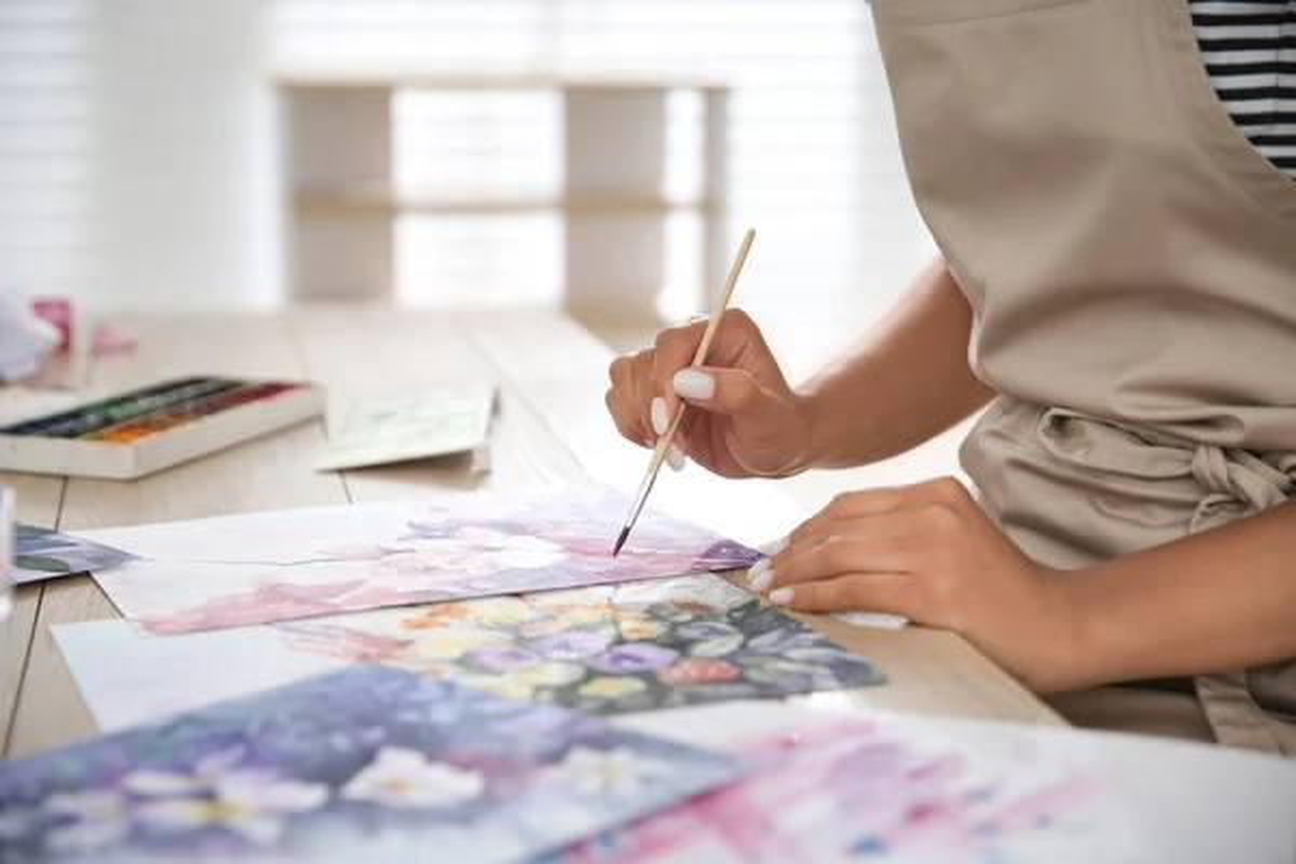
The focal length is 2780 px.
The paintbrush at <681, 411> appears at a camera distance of 1.46 m.
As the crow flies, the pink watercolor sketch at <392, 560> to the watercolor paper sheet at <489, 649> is 0.17 m.
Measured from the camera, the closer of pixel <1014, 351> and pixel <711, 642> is pixel <711, 642>.
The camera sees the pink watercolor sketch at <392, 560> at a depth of 1.40 m.
